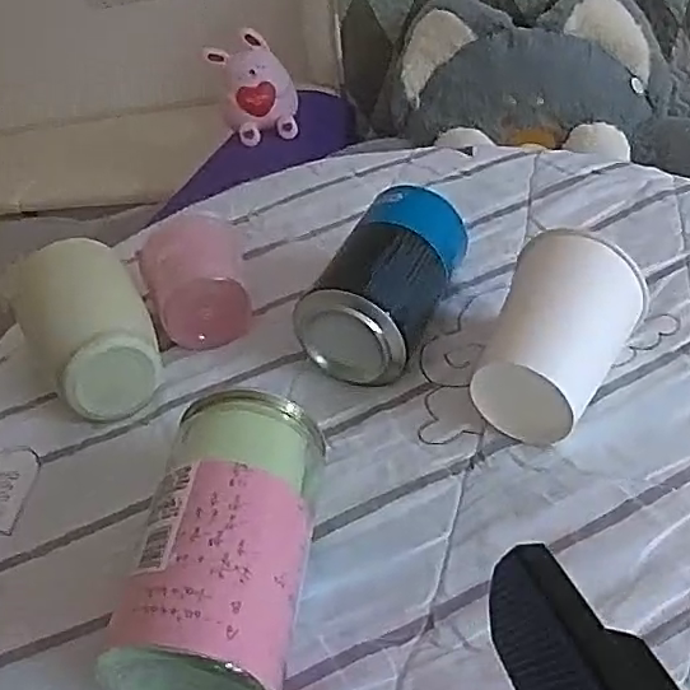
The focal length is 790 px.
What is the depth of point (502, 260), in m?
0.474
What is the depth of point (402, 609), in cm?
29.8
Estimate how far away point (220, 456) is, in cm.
31.2
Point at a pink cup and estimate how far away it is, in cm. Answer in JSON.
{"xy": [196, 278], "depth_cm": 45.9}
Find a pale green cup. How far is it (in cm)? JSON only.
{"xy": [88, 320], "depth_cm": 43.6}
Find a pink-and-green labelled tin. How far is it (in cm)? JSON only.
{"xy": [219, 568], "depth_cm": 26.8}
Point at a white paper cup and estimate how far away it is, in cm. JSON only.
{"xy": [563, 326], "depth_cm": 32.8}
